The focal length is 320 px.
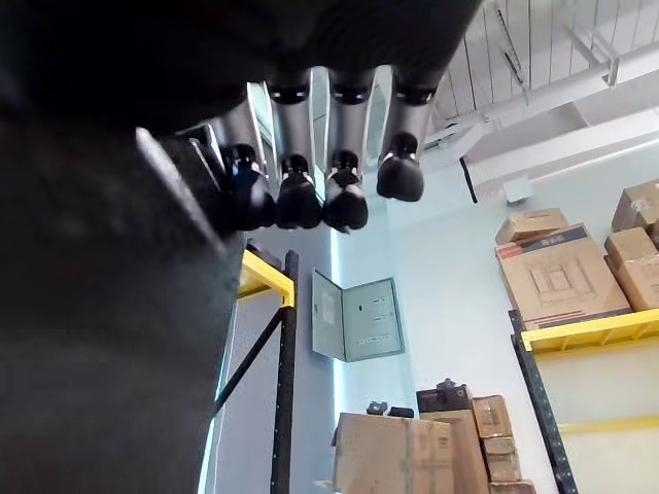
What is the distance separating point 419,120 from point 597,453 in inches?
75.35

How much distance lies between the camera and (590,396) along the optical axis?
1.456 metres

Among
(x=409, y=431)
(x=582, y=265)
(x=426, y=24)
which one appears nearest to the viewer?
(x=426, y=24)

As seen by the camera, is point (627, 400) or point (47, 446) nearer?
point (47, 446)

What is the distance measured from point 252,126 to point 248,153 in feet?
0.041

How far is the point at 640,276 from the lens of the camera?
129.5 centimetres

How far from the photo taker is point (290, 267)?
901 millimetres

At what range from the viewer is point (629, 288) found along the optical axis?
1357 mm

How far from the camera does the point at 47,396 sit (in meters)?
0.035

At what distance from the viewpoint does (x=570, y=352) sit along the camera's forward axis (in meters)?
1.571

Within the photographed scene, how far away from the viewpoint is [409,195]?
11.7cm

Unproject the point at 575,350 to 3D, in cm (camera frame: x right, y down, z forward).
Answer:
(125.7, 42.4, 156.6)

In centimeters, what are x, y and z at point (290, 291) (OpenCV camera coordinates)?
(-6.1, 7.7, 85.5)

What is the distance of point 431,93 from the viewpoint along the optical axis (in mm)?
97

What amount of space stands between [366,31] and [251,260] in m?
0.711

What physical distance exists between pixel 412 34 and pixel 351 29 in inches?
0.55

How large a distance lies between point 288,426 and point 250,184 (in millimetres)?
702

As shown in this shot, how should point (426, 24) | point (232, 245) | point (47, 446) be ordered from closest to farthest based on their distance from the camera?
point (47, 446)
point (426, 24)
point (232, 245)

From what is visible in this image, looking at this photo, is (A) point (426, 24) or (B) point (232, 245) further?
(B) point (232, 245)

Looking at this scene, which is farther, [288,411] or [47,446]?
[288,411]

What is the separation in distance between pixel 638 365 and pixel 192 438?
2008mm

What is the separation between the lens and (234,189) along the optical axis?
93 mm

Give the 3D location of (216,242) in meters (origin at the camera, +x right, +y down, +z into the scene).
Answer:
(-0.022, -0.004, 0.072)
